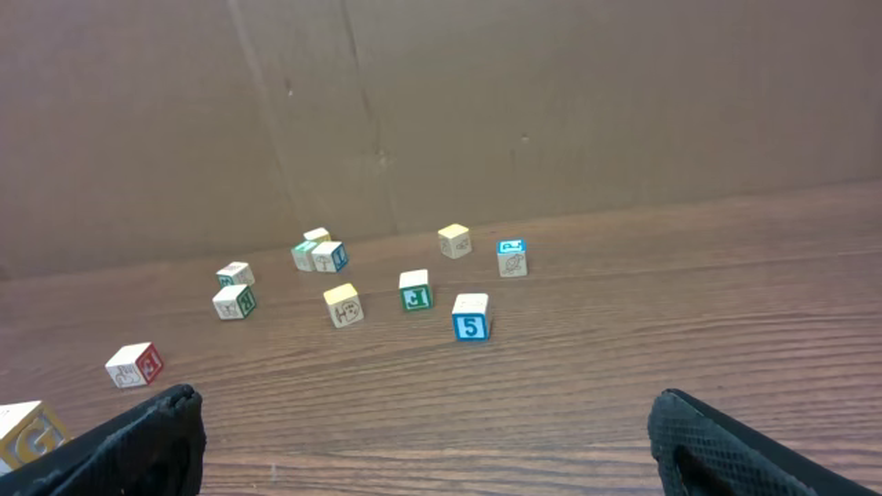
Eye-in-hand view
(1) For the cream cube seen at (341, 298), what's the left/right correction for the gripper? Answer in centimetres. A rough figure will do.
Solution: left: 10 centimetres
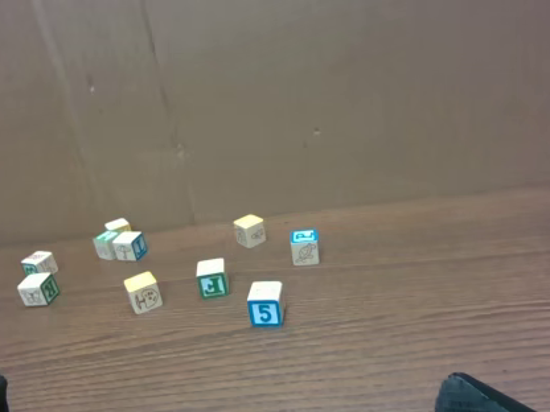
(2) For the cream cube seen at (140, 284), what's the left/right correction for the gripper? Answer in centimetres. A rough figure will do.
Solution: left: 10 centimetres
